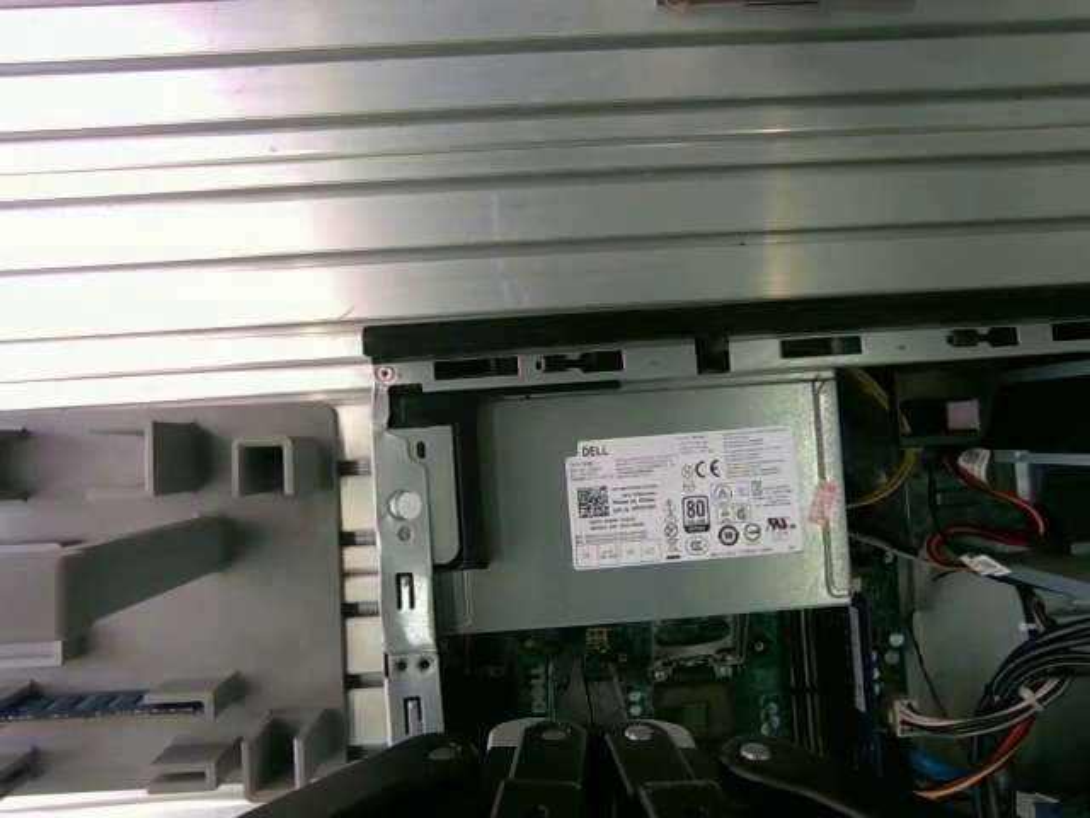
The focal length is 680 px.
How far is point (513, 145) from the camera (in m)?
0.389
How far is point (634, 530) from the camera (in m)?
0.225
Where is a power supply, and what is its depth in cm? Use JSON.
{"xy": [665, 495], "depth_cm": 22.5}
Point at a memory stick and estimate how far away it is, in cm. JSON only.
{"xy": [68, 699], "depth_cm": 35.9}
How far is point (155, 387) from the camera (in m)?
0.380
